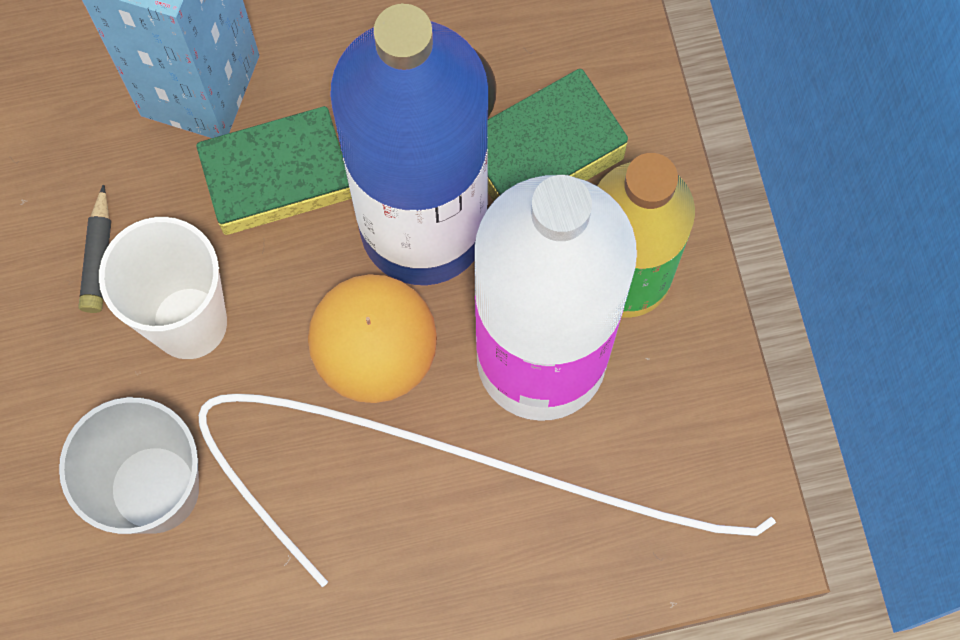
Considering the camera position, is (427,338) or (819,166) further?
(819,166)

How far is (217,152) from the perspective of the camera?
1.164 metres

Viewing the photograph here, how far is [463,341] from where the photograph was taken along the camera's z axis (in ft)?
3.801

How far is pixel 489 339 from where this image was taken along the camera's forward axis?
1011 mm

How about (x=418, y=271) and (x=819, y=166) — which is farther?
(x=819, y=166)

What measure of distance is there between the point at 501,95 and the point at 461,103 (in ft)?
0.908

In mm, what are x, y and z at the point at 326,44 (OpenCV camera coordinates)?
(-109, -196, 1217)

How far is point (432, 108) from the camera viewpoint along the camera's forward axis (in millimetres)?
920

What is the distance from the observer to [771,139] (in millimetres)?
1862

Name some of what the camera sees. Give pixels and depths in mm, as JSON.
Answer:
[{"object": "bottle", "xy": [550, 293], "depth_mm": 900}]

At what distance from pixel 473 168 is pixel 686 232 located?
13.8cm

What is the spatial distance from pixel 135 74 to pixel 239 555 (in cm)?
32.2

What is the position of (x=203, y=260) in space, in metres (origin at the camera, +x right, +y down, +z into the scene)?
(-0.177, -0.038, 1.099)

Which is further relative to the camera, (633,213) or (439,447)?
(439,447)

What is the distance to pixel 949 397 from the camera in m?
1.455

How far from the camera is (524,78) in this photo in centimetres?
121.0

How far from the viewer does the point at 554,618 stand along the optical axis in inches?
43.66

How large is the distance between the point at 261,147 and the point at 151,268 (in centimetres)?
11.7
